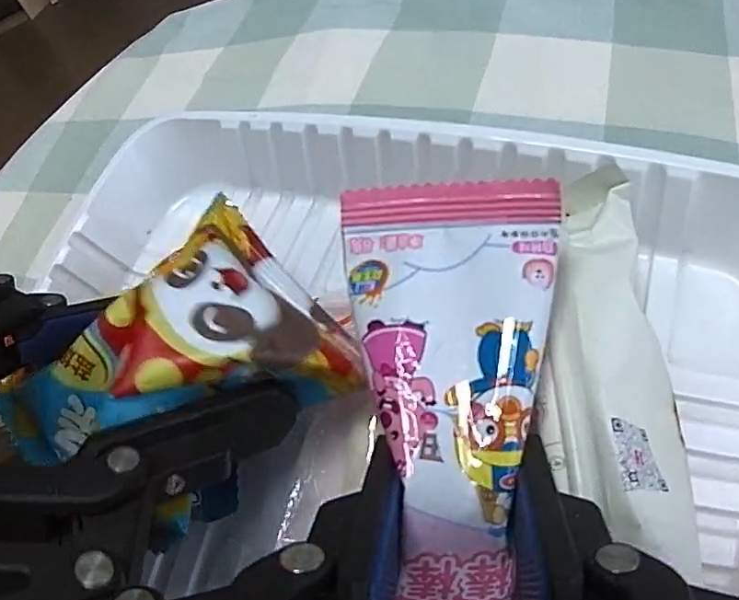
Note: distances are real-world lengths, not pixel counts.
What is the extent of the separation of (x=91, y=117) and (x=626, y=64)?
29.7cm

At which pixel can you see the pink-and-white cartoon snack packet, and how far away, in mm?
[464,317], 105 mm

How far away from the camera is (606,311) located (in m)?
0.12

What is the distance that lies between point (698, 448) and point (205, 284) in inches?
5.41

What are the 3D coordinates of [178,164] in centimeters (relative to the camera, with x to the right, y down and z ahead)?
(-8.6, -5.9, 23.5)

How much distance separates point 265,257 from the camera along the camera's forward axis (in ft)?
0.50

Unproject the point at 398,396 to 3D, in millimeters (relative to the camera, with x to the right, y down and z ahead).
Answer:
(5, 18, 104)

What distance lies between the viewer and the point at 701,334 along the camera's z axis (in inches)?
5.75

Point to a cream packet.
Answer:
(616, 372)

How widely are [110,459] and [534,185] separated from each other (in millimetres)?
97

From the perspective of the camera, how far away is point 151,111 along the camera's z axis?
289 mm

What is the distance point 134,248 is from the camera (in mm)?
231

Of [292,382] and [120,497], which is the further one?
[292,382]

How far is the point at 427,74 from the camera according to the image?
23.3 cm

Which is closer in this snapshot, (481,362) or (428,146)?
(481,362)

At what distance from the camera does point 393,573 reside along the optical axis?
0.296 feet

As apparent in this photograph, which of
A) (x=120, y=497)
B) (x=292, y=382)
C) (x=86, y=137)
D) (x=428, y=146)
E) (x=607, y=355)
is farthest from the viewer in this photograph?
(x=86, y=137)

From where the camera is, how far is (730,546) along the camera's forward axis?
116mm

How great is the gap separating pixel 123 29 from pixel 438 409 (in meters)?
1.98
